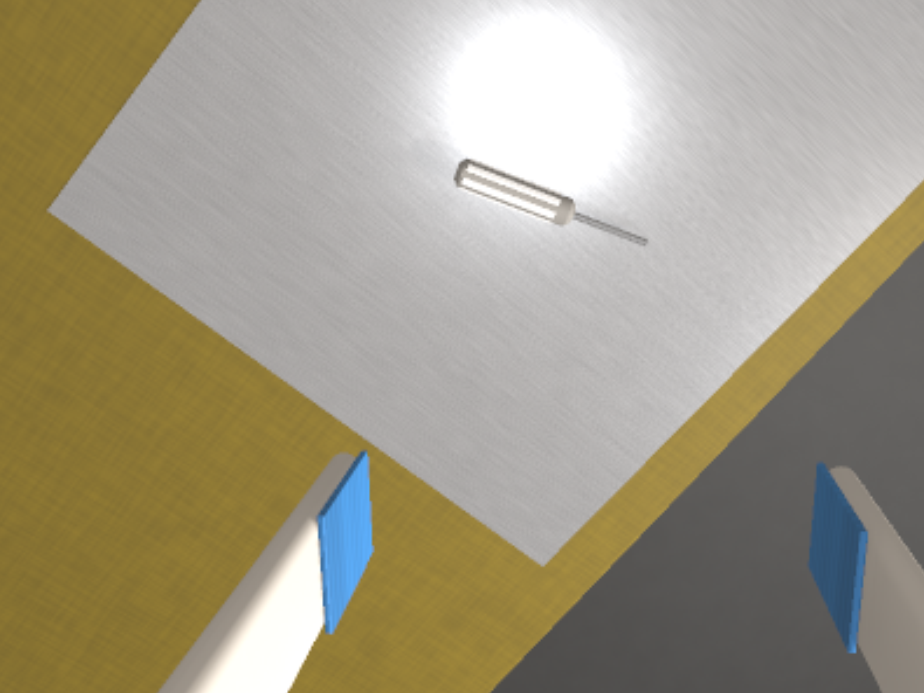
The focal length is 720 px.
Operator: Across and up/down, how far is the point at (784, 59) from where the TCP is pointing? Answer in a sentence.
Robot: In the plane at right angles to the fingers, the tool must move to align with the point at (784, 59) by 10.6 centimetres to the right and 9.5 centimetres up.
Operator: Is the screwdriver at (527, 197) right of the gripper or left of it? Answer in a sentence.
Robot: With respect to the fingers, the screwdriver at (527, 197) is located on the left.
Operator: distance from fingertips to the point at (424, 399)? Answer in a sentence.
Robot: Distance from the claw tips to the point at (424, 399) is estimated at 33.1 centimetres.
Operator: distance camera the screwdriver at (527, 197)
Answer in a sentence.
Robot: From the lens, the screwdriver at (527, 197) is about 39.8 centimetres away.
